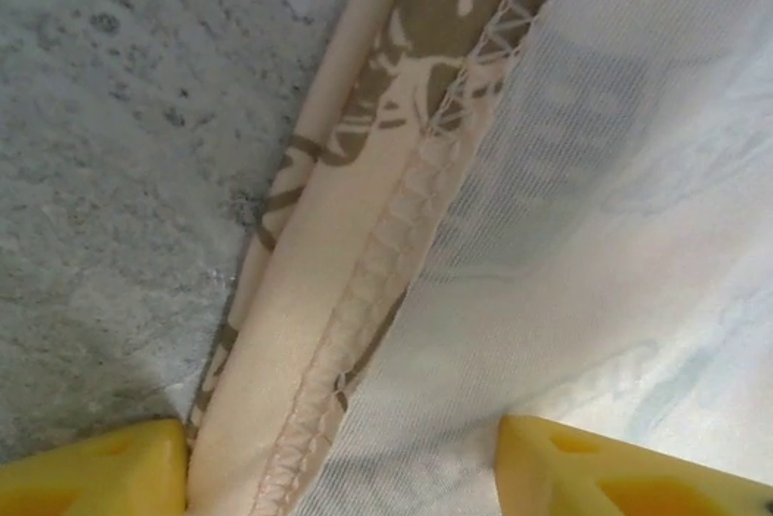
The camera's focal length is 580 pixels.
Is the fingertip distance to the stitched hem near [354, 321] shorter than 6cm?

yes

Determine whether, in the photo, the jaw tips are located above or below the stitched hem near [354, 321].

below

